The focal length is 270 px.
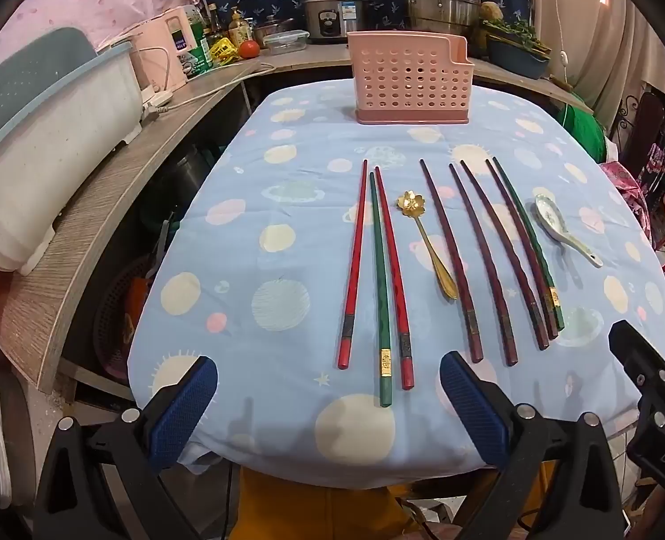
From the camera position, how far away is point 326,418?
16.1 centimetres

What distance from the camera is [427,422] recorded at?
0.152 m

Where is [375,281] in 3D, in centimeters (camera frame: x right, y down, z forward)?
(3.5, 1.0, 21.7)

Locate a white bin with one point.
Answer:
[37,165]

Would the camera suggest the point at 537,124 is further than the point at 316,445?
Yes

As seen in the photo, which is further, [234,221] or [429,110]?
[429,110]

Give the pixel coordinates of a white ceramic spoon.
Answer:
[563,230]

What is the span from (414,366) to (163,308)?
226 millimetres

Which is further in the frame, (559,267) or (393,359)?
(559,267)

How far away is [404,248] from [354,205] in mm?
72

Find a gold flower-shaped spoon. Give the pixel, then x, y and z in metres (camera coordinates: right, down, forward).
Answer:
[428, 243], at (0.086, -0.024, 0.233)

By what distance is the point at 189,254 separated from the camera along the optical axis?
0.258 meters

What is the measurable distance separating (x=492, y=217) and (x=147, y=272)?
64.8 centimetres

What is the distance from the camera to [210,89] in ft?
1.383

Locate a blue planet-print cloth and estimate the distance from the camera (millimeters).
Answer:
(281, 263), 237 millimeters

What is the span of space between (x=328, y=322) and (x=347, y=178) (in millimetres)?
172

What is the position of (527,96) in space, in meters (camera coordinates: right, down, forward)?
(0.611, -0.543, 0.554)

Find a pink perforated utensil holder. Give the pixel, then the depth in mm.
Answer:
(410, 79), 307 mm

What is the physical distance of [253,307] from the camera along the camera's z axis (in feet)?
0.705

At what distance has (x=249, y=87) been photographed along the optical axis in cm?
66.8

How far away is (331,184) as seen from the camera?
29.2 cm

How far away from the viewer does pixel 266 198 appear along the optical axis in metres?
0.291

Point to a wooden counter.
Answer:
(104,201)
